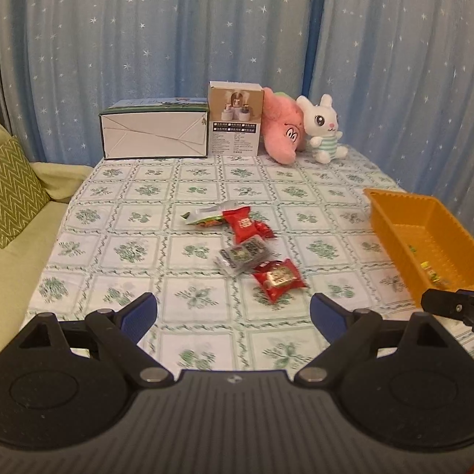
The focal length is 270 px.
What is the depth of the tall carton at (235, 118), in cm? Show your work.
True span ≈ 13.0 cm
Edges: (208, 118), (261, 119)
Span in the image = √((261 − 208)² + (119 − 118)²) = 53 px
Distance from the camera = focal length × true span / span in the image = 270 × 13.0 / 53 = 66.2 cm
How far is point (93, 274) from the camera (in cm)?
34.3
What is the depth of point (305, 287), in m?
0.351
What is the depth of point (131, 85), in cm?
85.9
